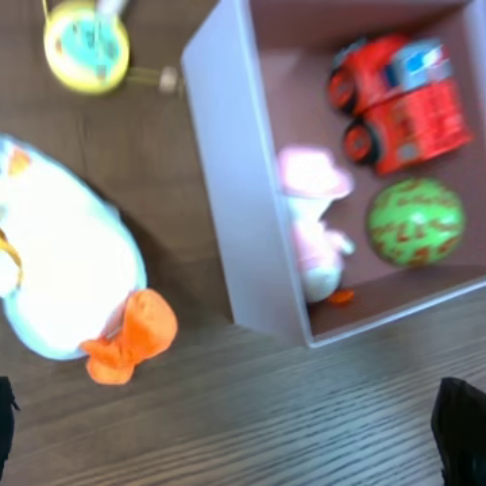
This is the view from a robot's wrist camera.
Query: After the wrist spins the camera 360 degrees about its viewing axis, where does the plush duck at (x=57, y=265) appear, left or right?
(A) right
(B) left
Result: B
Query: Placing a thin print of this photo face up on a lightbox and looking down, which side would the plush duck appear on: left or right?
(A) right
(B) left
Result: B
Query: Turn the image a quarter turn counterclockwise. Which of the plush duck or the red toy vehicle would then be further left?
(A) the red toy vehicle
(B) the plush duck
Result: A
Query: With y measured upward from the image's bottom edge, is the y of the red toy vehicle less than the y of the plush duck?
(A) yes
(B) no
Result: B
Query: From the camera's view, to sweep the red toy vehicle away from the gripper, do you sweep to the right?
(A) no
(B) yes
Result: B
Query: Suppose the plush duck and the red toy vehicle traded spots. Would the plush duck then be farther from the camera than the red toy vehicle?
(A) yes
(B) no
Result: A
